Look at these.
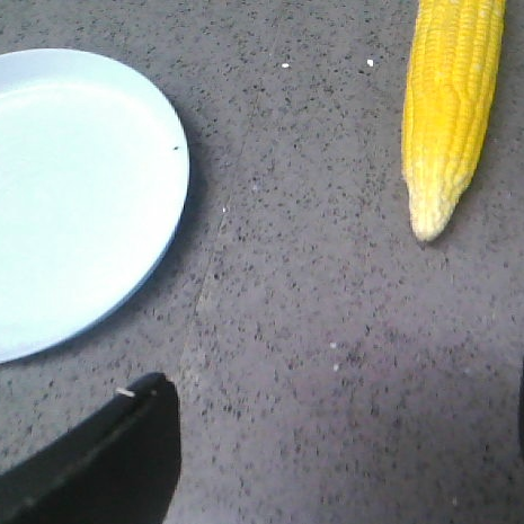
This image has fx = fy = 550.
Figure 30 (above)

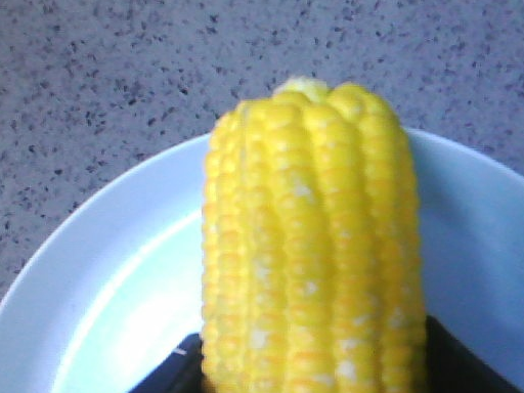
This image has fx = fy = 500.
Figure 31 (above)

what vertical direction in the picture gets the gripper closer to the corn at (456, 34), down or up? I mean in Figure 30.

Up

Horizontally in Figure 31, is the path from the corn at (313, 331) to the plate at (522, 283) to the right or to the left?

Right

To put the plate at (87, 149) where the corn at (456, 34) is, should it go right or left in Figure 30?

Right

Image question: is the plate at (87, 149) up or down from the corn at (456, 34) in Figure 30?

Down

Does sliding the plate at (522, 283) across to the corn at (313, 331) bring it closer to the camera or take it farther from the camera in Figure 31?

Closer

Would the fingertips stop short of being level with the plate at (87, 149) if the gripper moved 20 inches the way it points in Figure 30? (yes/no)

No

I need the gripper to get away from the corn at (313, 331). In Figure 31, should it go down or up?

Down

